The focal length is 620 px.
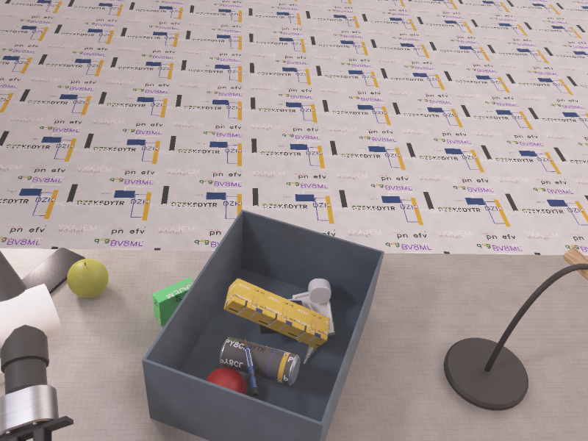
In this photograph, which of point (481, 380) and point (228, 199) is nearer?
point (481, 380)

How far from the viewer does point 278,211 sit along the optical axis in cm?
249.9

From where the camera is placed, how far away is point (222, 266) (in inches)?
48.45

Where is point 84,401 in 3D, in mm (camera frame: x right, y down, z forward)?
(-371, 322, 1102)

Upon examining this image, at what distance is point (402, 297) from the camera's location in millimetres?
1349

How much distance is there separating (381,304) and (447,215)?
1.328 m

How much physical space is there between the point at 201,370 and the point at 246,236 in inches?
11.52

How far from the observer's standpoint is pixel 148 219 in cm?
240.3

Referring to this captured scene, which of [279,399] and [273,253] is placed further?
[273,253]

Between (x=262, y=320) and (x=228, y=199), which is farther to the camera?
(x=228, y=199)

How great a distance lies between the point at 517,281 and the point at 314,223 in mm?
1137

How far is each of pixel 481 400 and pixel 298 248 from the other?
0.454 meters

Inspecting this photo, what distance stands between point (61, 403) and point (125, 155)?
174.2cm

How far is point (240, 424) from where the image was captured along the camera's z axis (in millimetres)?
995

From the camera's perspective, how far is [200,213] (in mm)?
2452

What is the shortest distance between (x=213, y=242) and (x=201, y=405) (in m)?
1.359

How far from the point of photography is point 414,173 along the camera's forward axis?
9.079 feet

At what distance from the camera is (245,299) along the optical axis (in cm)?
108.1

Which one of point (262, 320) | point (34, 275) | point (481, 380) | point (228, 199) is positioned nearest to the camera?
point (262, 320)

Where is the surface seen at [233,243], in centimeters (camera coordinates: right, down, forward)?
(-12.3, 4.7, 125.9)

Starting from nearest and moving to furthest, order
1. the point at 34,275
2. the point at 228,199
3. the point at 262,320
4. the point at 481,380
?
the point at 262,320 < the point at 481,380 < the point at 34,275 < the point at 228,199

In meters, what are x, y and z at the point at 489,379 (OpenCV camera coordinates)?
(0.372, 0.304, 1.184)

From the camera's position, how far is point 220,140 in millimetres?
2841
